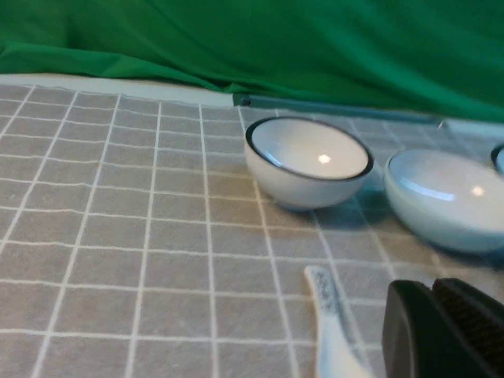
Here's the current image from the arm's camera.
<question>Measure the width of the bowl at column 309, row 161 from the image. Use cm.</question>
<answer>about 10.6 cm</answer>
